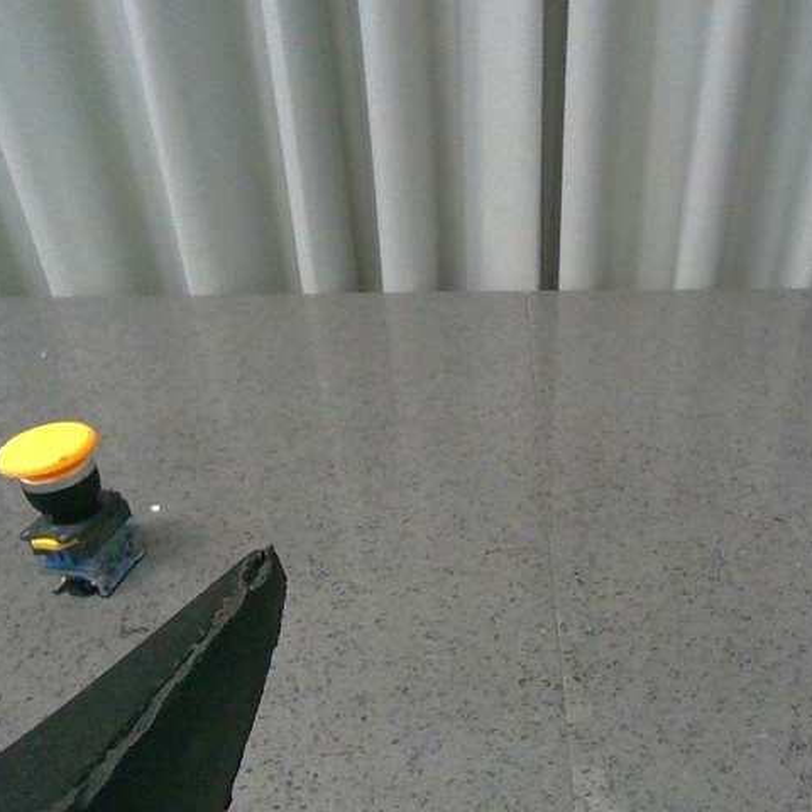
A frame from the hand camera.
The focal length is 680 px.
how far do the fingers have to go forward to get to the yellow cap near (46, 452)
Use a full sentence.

To be level with the yellow cap near (46, 452), the gripper must still advance 15.8 cm.

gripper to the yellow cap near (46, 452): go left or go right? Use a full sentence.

The side of the gripper that the yellow cap near (46, 452) is on is the left.

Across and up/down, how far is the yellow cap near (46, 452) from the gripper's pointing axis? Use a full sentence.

The in-plane displacement from the gripper axis to the yellow cap near (46, 452) amounts to 19.1 cm left and 8.4 cm down.

